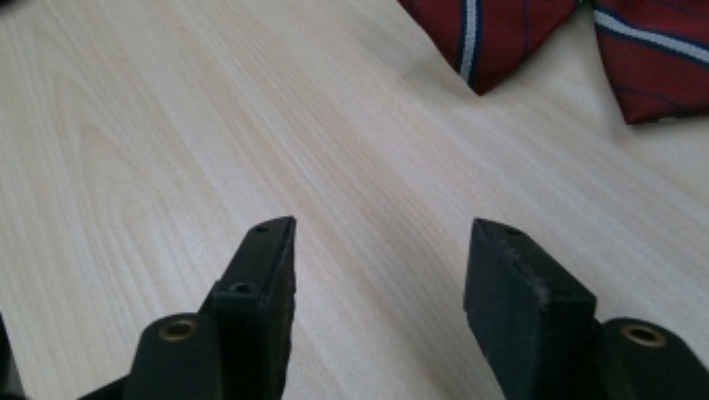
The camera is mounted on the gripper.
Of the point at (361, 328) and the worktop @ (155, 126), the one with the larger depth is the worktop @ (155, 126).
